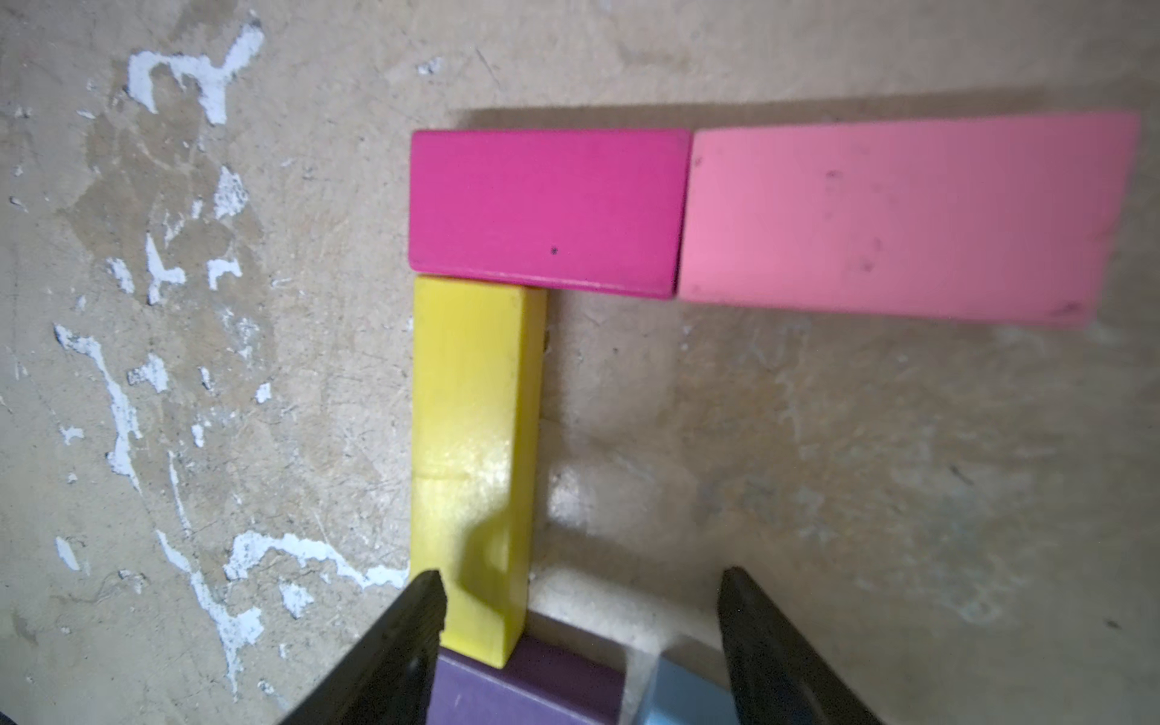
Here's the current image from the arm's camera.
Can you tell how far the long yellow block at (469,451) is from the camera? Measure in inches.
Somewhere near 3.8 inches.
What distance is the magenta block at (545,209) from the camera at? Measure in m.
0.082 meters from the camera.
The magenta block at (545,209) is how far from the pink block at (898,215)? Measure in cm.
Roughly 6.1 centimeters in a straight line.
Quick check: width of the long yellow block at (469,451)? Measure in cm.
It's about 3.1 centimeters across.
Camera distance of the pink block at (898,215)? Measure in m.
Looks like 0.065 meters.
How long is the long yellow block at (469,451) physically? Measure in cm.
I make the long yellow block at (469,451) about 8.8 centimeters.
